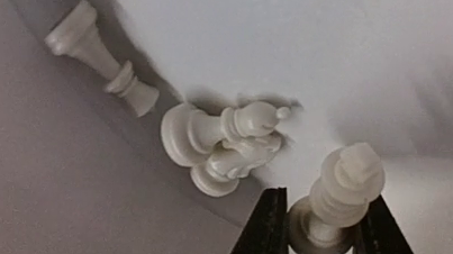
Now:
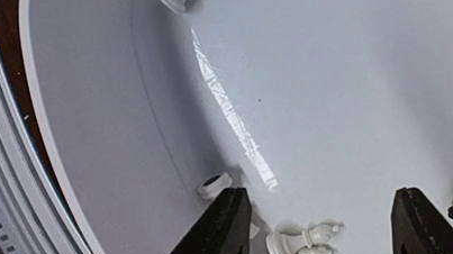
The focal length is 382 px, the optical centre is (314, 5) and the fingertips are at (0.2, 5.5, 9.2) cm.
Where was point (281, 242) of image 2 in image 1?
[185, 129]
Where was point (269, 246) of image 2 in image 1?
[164, 135]
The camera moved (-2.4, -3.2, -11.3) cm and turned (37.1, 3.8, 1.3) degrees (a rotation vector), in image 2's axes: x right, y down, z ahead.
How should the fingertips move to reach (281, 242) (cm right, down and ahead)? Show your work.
In image 1: (185, 129)
Lens distortion: too large to triangulate
Depth by eye ≈ 17.2 cm
Right of the camera ≈ -1.7 cm
Down from the camera ≈ 12.3 cm
Offset = (right, down, depth) - fingertips = (-1.7, 12.3, 17.2) - (0.2, 5.5, 9.2) = (-1.9, 6.8, 8.0) cm
Between the fingers? no
